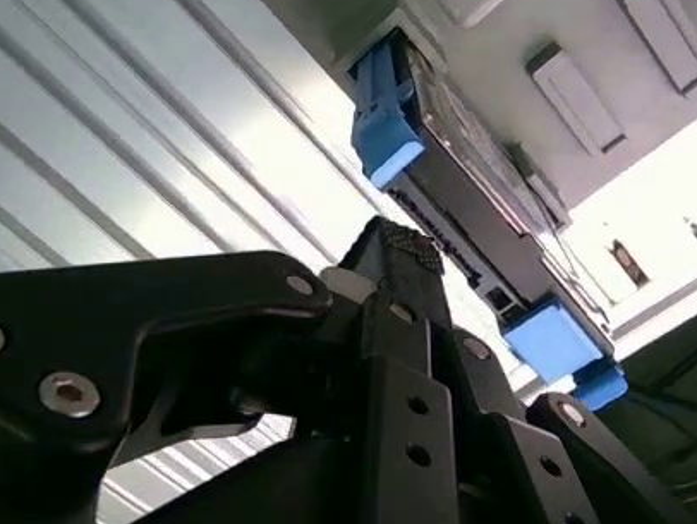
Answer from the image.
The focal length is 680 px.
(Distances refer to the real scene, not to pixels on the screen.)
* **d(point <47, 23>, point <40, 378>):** 30.4cm
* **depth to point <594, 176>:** 34.4cm
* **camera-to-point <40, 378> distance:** 7.1cm
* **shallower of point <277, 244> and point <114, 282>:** point <114, 282>
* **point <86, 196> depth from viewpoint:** 36.8cm
